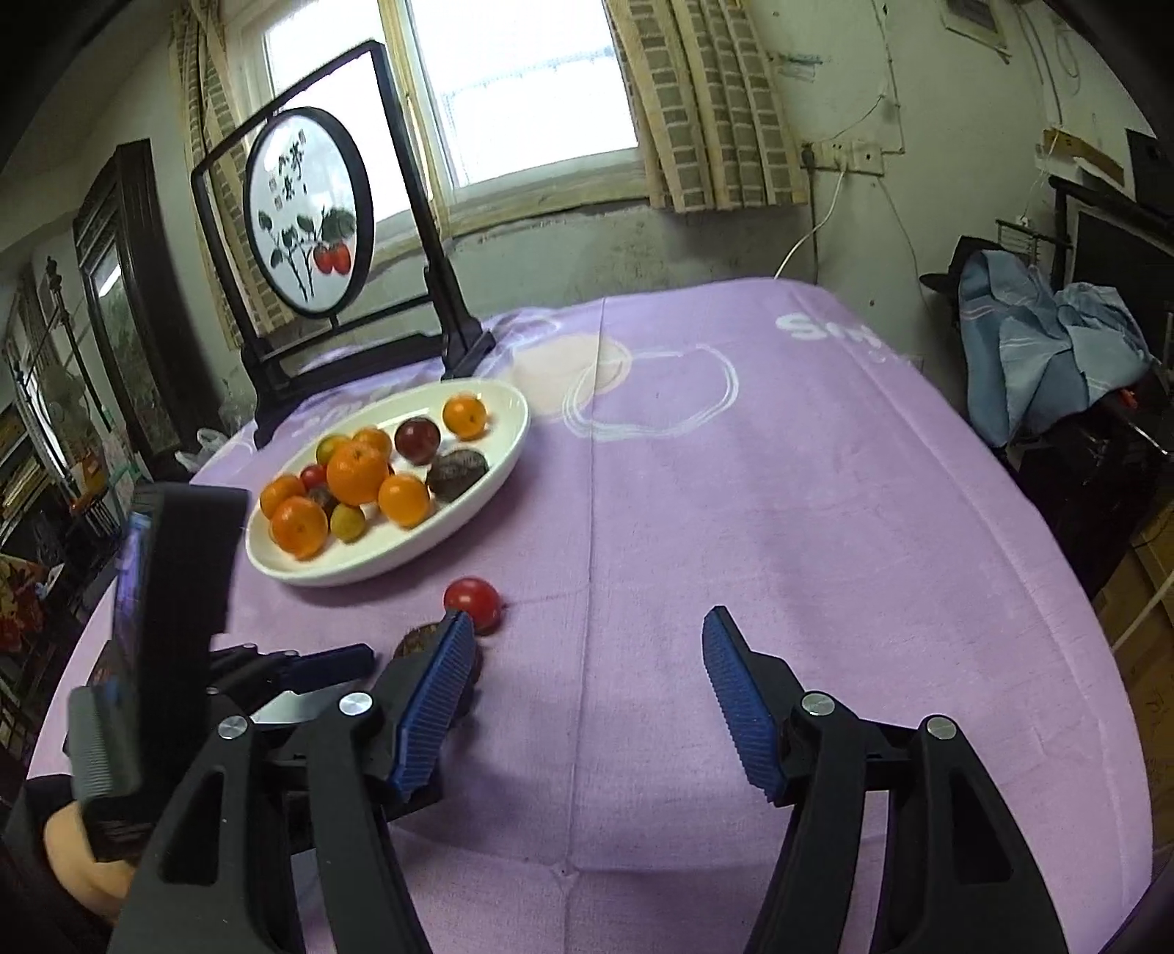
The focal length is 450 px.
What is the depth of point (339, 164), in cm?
32.1
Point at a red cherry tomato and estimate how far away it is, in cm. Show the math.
Position in the image: (470, 594)
Edge pixels: (450, 583), (500, 621)
Apparent size = √((500 − 450)² + (621 − 583)²) = 63 px
Real size ≈ 3.1 cm
Depth = focal length × real size / apparent size = 450 × 3.1 / 63 = 22.1 cm
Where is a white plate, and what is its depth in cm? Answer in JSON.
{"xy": [348, 568], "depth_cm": 22.6}
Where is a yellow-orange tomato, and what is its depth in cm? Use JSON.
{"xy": [405, 501], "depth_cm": 27.3}
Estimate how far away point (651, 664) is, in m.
0.186
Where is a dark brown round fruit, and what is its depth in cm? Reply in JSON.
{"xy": [417, 439], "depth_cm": 33.7}
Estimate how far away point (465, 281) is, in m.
1.037
